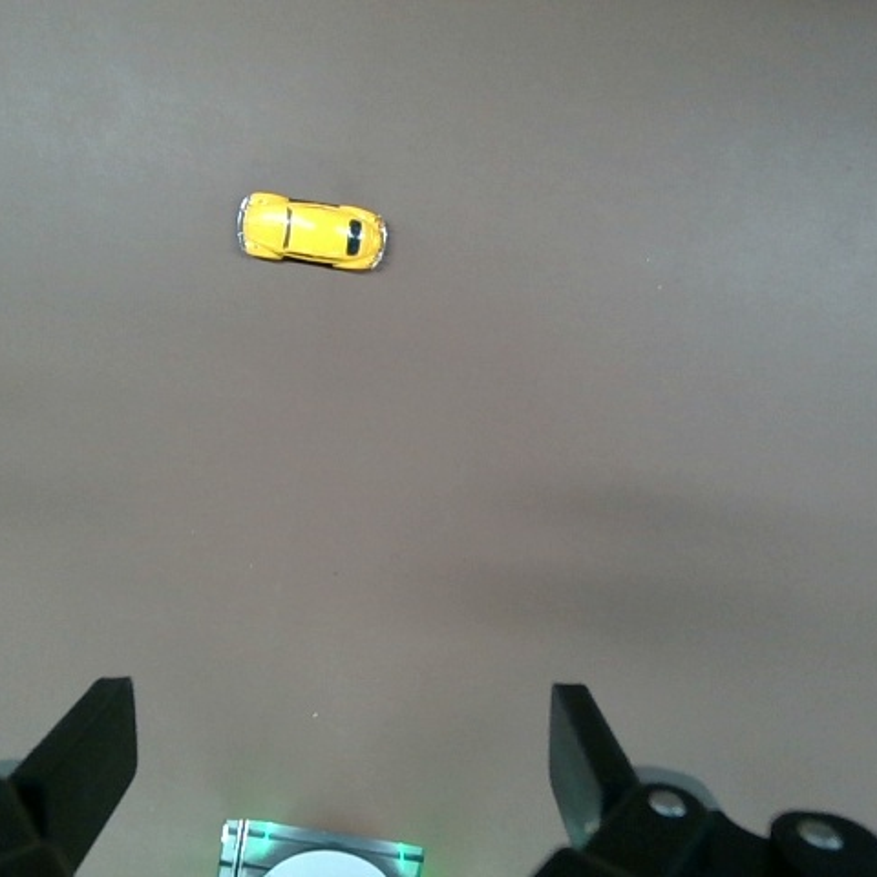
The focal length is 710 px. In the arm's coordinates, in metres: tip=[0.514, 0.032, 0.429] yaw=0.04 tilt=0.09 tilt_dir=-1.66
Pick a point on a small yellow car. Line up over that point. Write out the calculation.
Small yellow car: at (340, 236)
Where the gripper would land: (383, 407)
Error right in the image ≈ -0.029 m
Error up in the image ≈ 0.134 m
Image right, in the arm's axes = (cos(yaw), sin(yaw)) = (cos(0.04), sin(0.04)) = (0.999, 0.040)
Image up, in the arm's axes = (-sin(yaw), cos(yaw)) = (-0.040, 0.999)
Move = error right × image right + error up × image up = -0.029 × (0.999, 0.040) + 0.134 × (-0.040, 0.999) = (-0.034, 0.133) m
New position = tip + move = (0.514, 0.032) + (-0.034, 0.133) = (0.480, 0.165) m
Distance to move = √((-0.034)² + 0.133²) = 0.137 m
Lined up before the move (within 0.02 m)? 0.137 ≥ 0.02, so no
